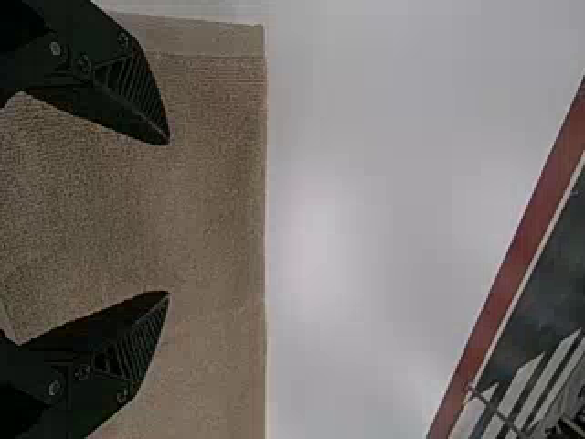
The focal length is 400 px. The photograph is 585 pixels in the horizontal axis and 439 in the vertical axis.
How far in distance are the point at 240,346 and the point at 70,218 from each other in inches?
6.73

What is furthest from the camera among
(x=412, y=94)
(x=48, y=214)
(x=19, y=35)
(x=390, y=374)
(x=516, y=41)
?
(x=390, y=374)

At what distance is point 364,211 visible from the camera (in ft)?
1.135

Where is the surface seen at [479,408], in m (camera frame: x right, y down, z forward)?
(1.860, 1.879, 3.804)

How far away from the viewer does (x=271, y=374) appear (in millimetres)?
385

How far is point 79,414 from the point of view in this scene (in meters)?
0.139

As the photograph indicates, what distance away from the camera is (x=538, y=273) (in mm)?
3028

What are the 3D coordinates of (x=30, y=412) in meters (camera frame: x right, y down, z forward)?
(-0.079, 0.058, 0.123)

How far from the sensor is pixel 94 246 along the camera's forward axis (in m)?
0.232

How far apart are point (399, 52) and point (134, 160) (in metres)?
0.198

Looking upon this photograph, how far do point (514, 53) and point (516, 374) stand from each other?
178.03 inches

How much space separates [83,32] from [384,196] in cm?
27.1

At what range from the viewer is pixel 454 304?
1.750ft

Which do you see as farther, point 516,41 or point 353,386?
point 353,386

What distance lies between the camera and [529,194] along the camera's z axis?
50.2 cm

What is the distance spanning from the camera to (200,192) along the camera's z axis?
0.246 meters

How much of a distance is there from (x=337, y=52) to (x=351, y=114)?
0.047 m

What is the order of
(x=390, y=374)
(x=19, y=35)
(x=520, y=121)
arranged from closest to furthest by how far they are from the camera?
(x=19, y=35)
(x=520, y=121)
(x=390, y=374)

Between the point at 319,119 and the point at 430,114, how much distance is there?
11.6 cm

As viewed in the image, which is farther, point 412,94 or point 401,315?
point 401,315

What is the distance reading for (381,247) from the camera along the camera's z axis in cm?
38.4

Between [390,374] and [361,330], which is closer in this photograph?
[361,330]

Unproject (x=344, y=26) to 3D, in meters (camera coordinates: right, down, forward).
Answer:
(0.034, -0.125, 0.253)
